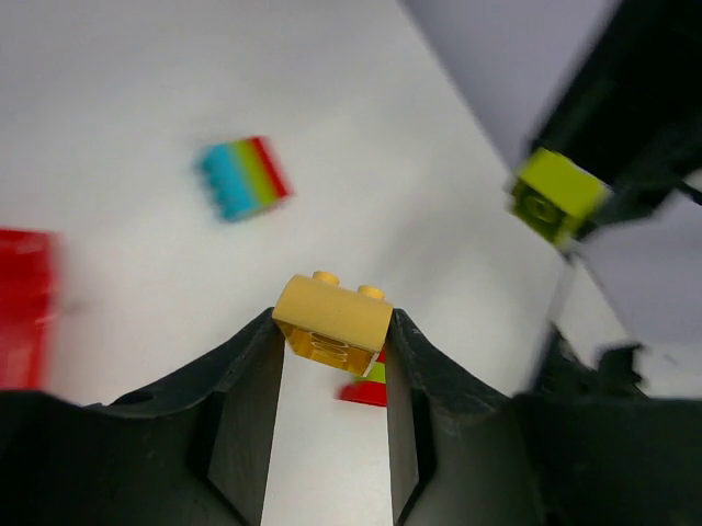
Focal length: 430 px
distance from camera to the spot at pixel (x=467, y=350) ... 0.548m
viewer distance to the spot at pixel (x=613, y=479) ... 0.030m
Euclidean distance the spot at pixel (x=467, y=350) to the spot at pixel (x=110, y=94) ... 0.473m
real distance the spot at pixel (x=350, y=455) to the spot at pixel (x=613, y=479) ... 0.414m
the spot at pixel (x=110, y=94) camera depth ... 0.354m
